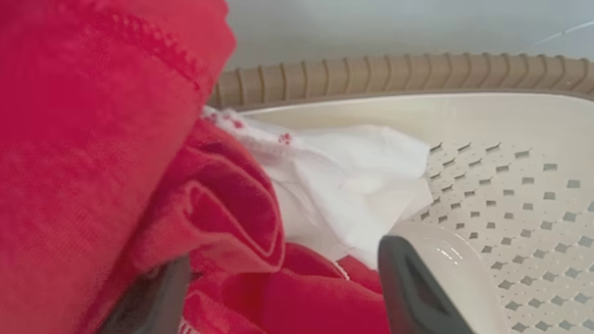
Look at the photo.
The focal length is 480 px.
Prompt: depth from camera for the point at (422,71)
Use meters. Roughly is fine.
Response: Approximately 0.19 m.

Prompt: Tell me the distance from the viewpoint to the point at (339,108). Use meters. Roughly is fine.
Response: Roughly 0.18 m from the viewpoint.

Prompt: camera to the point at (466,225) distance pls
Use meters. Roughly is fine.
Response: It's roughly 0.27 m from the lens.

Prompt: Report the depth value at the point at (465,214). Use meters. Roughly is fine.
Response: It's 0.26 m away.

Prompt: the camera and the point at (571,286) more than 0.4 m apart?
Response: Nope

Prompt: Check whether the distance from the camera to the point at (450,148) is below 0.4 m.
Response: Yep

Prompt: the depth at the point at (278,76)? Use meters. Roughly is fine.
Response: 0.17 m, roughly.

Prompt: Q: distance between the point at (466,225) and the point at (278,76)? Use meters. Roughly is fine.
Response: Straight line: 0.15 m.

